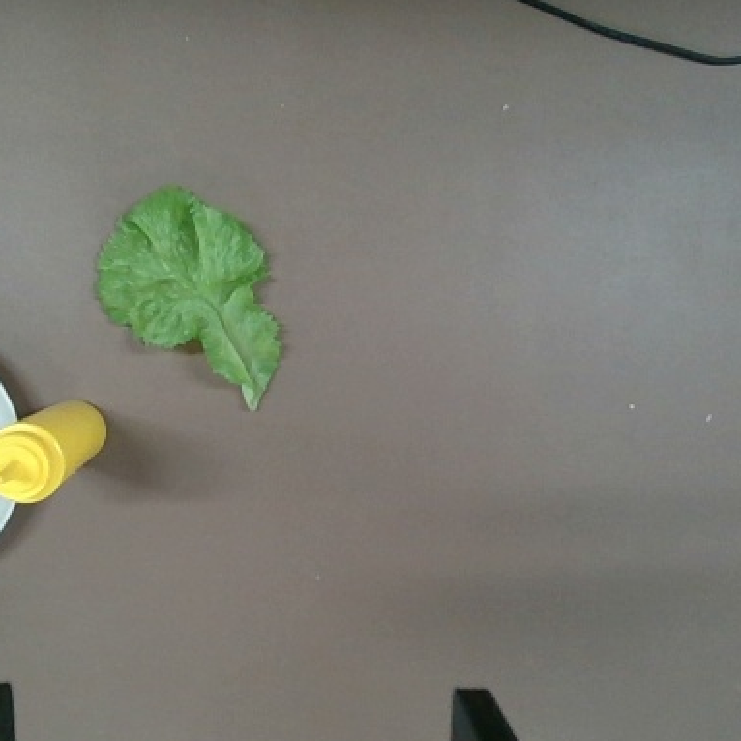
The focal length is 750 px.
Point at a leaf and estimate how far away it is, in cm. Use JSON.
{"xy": [182, 266], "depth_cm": 54.9}
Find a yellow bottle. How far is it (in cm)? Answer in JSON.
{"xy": [49, 444], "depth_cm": 43.6}
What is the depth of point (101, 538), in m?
0.586
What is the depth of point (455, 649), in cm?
61.2
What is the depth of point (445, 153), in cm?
55.9
